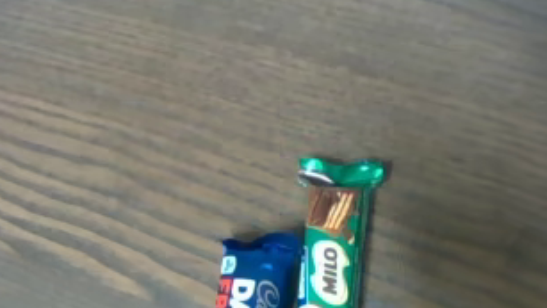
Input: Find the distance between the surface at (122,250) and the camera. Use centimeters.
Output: 28.8 cm
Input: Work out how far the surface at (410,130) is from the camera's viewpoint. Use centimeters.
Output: 28.4 cm
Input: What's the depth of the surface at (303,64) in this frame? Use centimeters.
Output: 31.1 cm
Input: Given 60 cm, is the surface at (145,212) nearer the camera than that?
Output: yes
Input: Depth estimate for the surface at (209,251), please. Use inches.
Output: 11.0 in
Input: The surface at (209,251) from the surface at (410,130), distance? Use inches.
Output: 4.5 in
